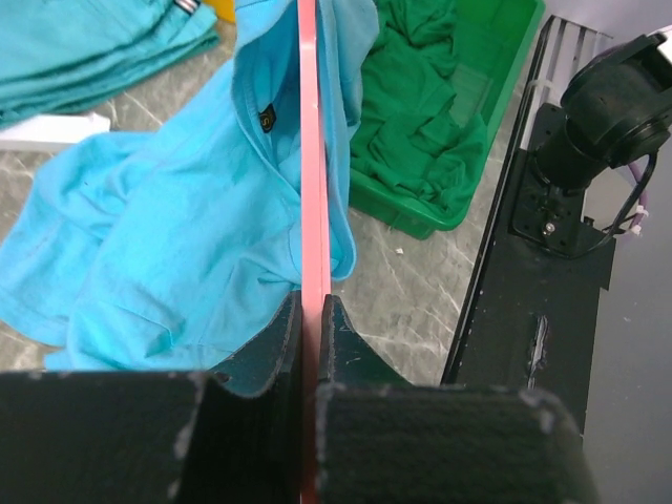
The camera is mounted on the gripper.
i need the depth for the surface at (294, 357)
approximately 0.09 m

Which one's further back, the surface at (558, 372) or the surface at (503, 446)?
the surface at (558, 372)

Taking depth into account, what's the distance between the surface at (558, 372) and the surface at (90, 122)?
approximately 0.48 m

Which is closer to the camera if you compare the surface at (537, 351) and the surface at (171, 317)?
the surface at (171, 317)

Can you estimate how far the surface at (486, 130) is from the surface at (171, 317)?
approximately 0.31 m

